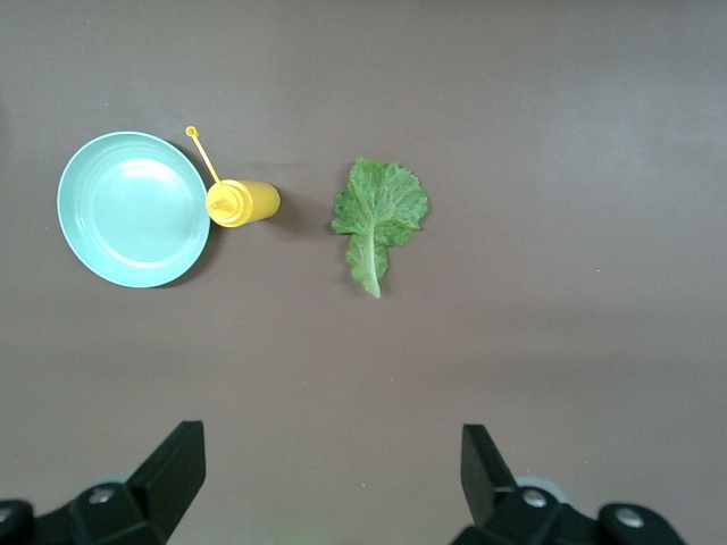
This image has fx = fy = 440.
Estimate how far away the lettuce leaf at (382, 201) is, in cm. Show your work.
True size ≈ 14.2 cm
Edge pixels: (347, 263), (403, 166)
Size in pixels = √((403 − 347)² + (263 − 166)²) = 112 px
Depth = focal length × true size / size in pixels = 440 × 14.2 / 112 = 55.8 cm
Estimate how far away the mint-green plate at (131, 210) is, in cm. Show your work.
True size ≈ 20.0 cm
Edge pixels: (134, 132), (134, 287)
Size in pixels = 287 − 132 = 155 px
Depth = focal length × true size / size in pixels = 440 × 20.0 / 155 = 56.8 cm
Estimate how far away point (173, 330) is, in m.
0.612
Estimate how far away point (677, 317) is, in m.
0.587
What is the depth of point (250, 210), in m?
0.447
